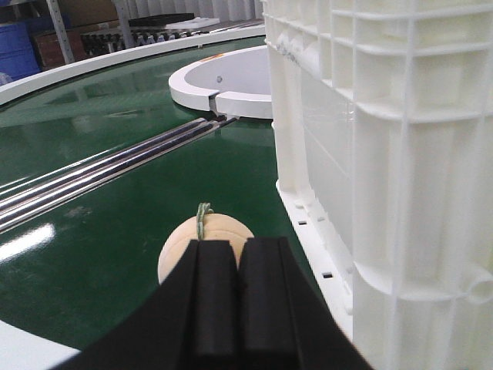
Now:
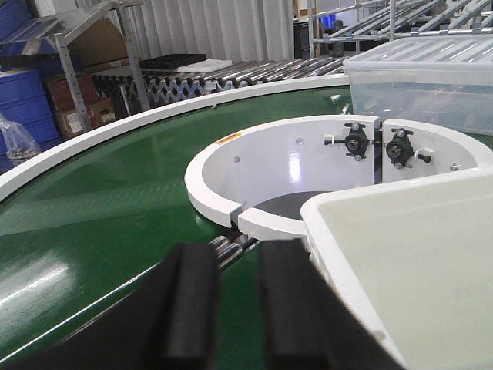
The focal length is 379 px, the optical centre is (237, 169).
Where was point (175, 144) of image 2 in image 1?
[160, 70]
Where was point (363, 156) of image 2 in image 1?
hidden
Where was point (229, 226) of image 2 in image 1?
[208, 109]
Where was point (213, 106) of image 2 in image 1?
[199, 46]
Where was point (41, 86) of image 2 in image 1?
[28, 40]
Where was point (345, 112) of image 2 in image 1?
hidden
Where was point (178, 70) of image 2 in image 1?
[166, 27]
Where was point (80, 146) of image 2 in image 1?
[68, 72]
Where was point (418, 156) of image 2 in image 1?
hidden
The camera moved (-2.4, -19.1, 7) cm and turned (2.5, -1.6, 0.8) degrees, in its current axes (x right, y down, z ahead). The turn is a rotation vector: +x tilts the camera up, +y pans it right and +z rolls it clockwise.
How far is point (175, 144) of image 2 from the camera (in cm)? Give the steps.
Match in image 1: (160, 70)
Lens distortion: small
Corrected for the turn = (160, 70) rotated by (-2.5, 1.6, -0.8) degrees = (170, 89)
Shift in y = 89 − 144 = -55 px
Pixels from centre = 89 − 169 = -80 px
Depth = (focal length × move down − pixels from centre × move ahead) / shift = (379 × (-19.1) − (-80) × 7) / (-55) = (-7238.9 − (-560)) / (-55) = -6678.9 / (-55) = 121.4 cm
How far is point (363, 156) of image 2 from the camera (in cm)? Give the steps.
Match in image 1: hidden, so can't triangulate
Depth by eye ≈ 104.4 cm
